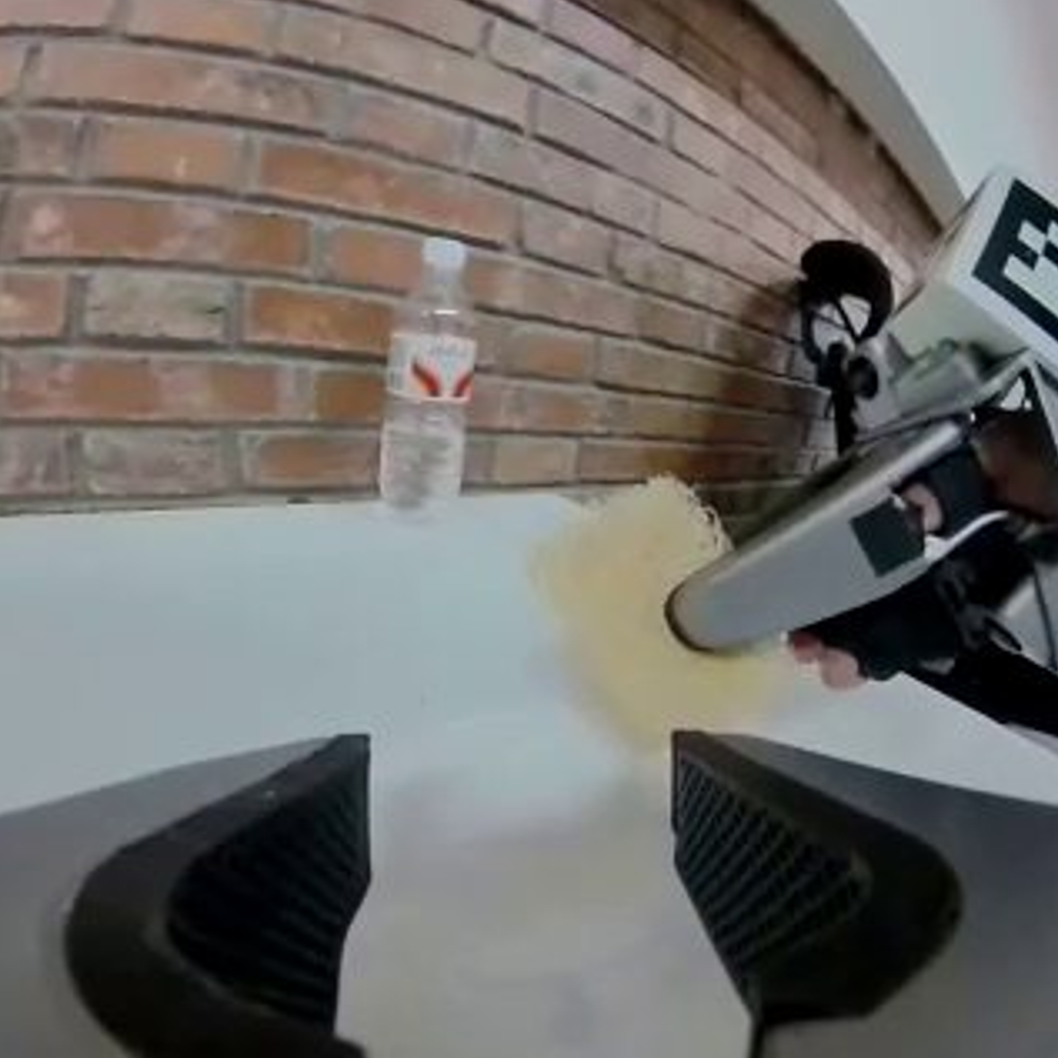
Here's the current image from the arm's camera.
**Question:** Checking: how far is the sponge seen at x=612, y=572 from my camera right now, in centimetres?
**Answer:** 16.2 centimetres.

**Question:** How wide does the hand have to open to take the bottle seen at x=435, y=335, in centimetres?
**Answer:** 6.4 centimetres.

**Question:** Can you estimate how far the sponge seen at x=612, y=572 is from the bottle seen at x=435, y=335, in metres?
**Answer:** 0.265 metres.

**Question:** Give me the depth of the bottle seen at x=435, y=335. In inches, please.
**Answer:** 14.3 inches.

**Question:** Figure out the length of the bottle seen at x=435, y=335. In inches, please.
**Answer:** 8.4 inches.

